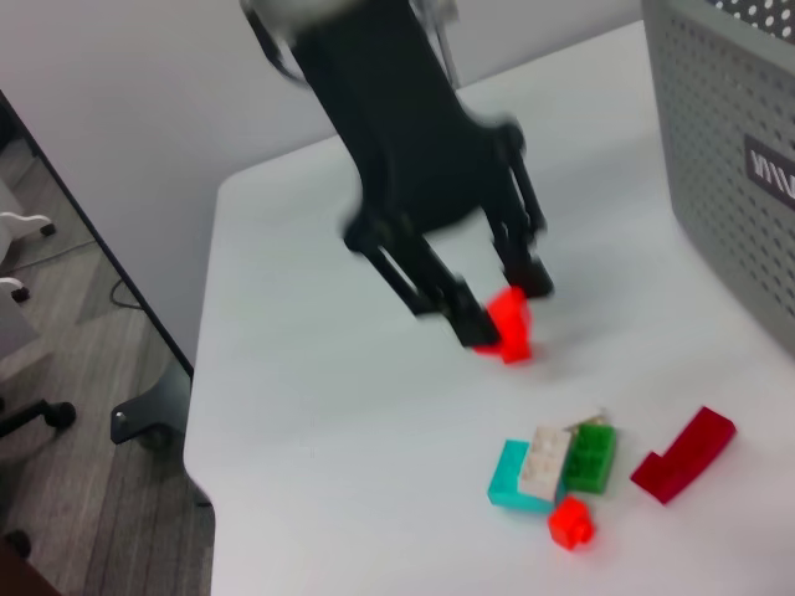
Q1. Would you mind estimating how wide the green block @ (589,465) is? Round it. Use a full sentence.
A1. The width of the green block @ (589,465) is 2 cm.

